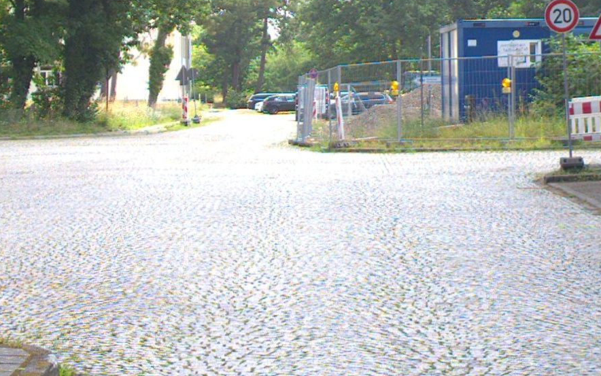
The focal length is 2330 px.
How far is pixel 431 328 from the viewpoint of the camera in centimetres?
1552

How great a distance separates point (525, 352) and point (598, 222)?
14.1 metres

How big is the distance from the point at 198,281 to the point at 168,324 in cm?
329

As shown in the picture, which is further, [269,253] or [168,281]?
[269,253]

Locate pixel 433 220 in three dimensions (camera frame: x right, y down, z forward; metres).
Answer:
(1.57, 0.38, 27.64)

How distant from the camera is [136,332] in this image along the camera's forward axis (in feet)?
47.9

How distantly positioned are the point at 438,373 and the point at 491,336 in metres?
2.10

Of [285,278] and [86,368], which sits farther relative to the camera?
[285,278]

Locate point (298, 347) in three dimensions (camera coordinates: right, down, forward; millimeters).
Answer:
(-9, 948, 13947)

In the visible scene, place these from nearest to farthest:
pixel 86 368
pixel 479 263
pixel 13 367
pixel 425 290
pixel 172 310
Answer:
pixel 13 367 → pixel 86 368 → pixel 172 310 → pixel 425 290 → pixel 479 263

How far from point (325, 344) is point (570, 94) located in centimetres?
4221

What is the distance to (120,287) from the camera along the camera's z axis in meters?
17.8

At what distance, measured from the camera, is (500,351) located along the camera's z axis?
14069 millimetres

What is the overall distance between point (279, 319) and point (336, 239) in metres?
7.73

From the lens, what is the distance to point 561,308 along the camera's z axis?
17151 millimetres

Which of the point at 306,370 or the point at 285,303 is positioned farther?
the point at 285,303

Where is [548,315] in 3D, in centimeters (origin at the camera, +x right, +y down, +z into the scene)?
(176, 90, 1659)

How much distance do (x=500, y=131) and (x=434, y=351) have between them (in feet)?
132

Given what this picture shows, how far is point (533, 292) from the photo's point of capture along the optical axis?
18362 millimetres

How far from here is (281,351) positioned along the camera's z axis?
1376 cm

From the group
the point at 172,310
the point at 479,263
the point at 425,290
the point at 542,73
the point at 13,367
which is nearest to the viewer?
the point at 13,367

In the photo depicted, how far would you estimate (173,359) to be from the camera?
13158mm

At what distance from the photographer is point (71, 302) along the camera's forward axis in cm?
1655
